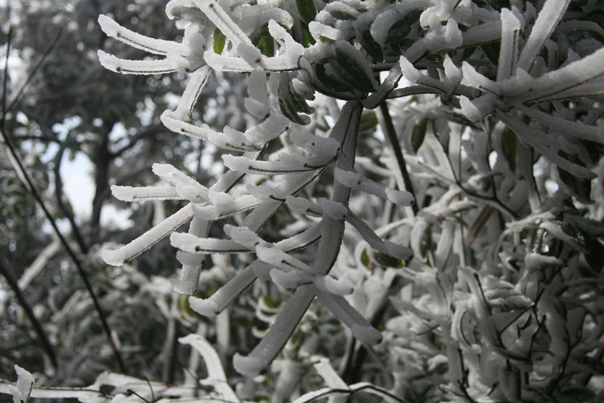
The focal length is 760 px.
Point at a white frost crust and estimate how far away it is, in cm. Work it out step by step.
Position in the image: (147, 238)
Opposite edges: (106, 263), (192, 211)
Apparent span = sqrt((192 - 106)^2 + (263 - 211)^2) = 100 px
True span ≈ 6.3 cm
Distance from the camera = focal length * true span / apparent span = 760 * 6.3 / 100 = 47.9 cm
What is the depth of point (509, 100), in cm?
45.0
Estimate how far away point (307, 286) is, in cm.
44.4
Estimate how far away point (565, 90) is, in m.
0.431
